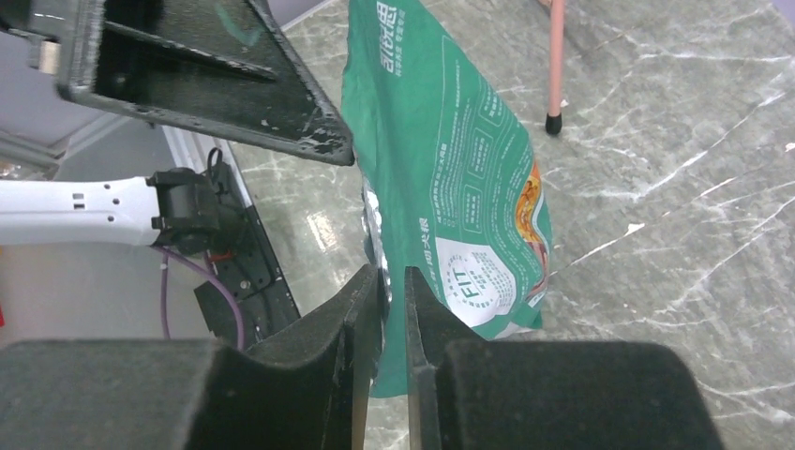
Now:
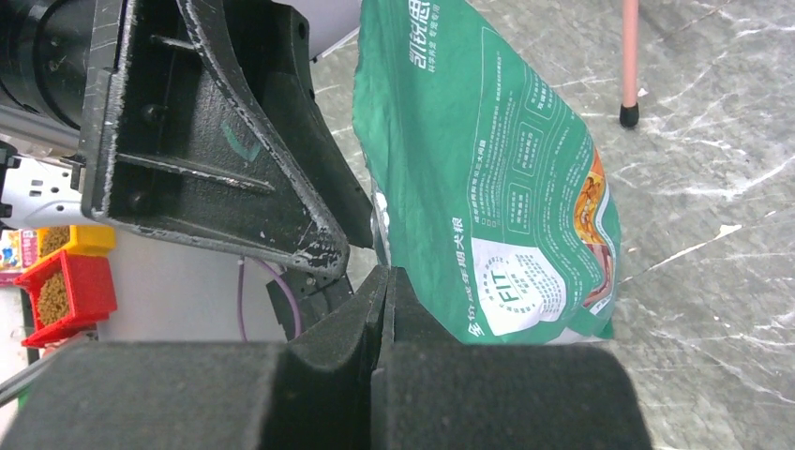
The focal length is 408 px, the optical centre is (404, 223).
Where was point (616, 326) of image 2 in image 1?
[544, 317]
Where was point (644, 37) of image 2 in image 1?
[566, 53]
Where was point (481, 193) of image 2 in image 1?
[442, 194]
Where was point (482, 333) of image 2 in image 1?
hidden
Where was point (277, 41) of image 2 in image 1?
moved
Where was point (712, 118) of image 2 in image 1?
[620, 129]
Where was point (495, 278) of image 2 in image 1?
[457, 275]
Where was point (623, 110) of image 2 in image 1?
[549, 118]
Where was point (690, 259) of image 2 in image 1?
[605, 254]
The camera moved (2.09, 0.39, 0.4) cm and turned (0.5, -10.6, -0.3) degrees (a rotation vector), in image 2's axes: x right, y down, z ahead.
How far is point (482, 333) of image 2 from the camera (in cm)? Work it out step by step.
Match in image 1: hidden, so can't triangulate
Depth ≈ 19.6 cm
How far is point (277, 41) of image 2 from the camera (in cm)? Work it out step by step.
Match in image 1: it moved, so can't triangulate
Depth ≈ 18.3 cm
